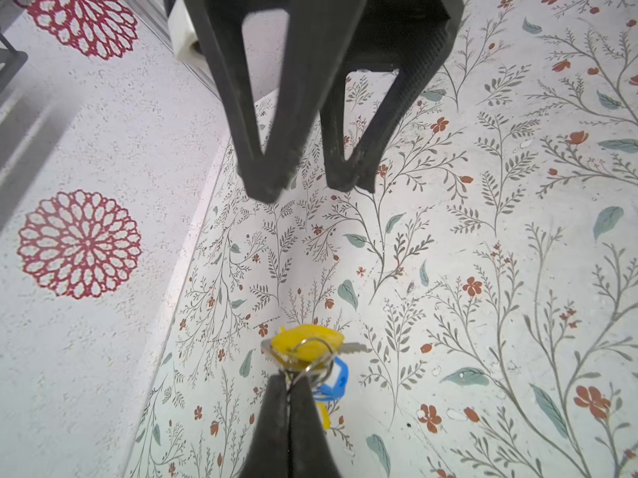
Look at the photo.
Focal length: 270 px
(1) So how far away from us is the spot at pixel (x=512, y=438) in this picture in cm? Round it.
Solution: 20 centimetres or so.
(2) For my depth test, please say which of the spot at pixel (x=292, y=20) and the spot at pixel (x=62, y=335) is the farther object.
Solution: The spot at pixel (x=62, y=335) is more distant.
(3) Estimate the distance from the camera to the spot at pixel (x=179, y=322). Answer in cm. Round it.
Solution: It's 45 centimetres away.
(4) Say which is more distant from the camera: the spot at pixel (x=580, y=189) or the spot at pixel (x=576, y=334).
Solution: The spot at pixel (x=580, y=189) is further away.
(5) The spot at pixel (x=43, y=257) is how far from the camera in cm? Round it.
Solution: The depth is 36 centimetres.
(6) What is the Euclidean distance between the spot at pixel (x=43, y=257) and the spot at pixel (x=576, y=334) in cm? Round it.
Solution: 61 centimetres
